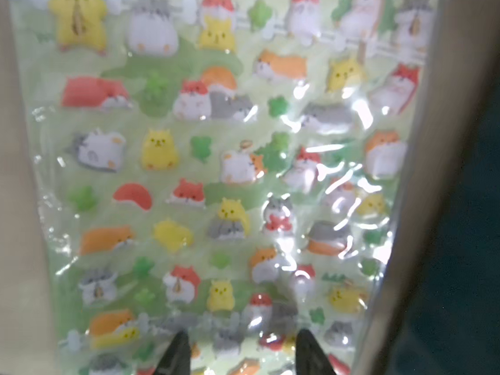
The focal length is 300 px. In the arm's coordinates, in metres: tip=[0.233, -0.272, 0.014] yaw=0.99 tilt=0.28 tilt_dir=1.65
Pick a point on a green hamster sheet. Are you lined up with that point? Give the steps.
Green hamster sheet: at (225, 146)
Spot straight below the gripper: (245, 339)
Gap right in the picture: about -0.005 m
Gap up in the picture: about 0.060 m
Picture right, in the arm's axes = (cos(yaw), sin(yaw)) = (cos(0.99), sin(0.99)) = (0.549, 0.836)
Picture up, in the arm's axes = (-sin(yaw), cos(yaw)) = (-0.836, 0.549)
Move = gap right * picture right + gap up * picture up = -0.005 * (0.549, 0.836) + 0.060 * (-0.836, 0.549) = (-0.053, 0.029) m
Target = tip + move = (0.233, -0.272) + (-0.053, 0.029) = (0.180, -0.243) m
Length of the move = sqrt((-0.053)^2 + 0.029^2) = 0.060 m
Lined up (within 0.02 m)? 0.060 >= 0.02, so no
